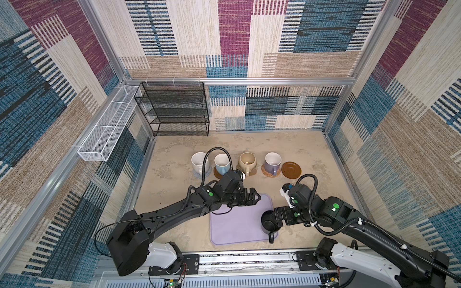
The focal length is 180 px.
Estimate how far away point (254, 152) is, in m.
1.126
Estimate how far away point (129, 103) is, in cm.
82.8
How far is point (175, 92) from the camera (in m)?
1.029
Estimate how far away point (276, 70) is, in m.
0.944
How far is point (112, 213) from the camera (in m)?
0.851
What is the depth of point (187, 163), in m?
1.072
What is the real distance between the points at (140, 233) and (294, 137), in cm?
103.4
